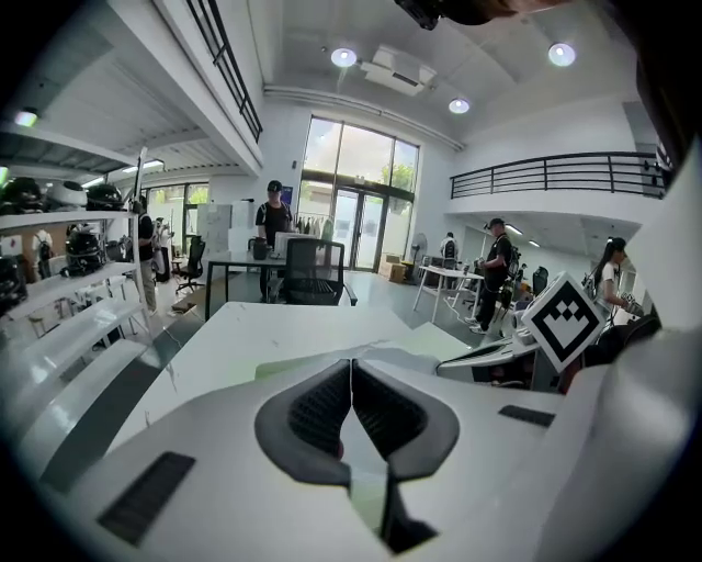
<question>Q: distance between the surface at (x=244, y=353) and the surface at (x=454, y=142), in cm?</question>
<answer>Around 715.5 cm, point to point.</answer>
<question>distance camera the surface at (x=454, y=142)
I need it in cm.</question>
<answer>Somewhere near 412.2 cm.</answer>
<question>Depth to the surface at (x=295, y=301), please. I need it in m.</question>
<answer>Looks like 1.365 m.</answer>
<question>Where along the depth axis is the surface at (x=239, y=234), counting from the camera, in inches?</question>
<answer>Close to 141.9 in.</answer>
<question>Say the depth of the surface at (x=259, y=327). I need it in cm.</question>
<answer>Estimated at 49.4 cm.</answer>
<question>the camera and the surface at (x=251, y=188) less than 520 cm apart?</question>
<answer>yes</answer>
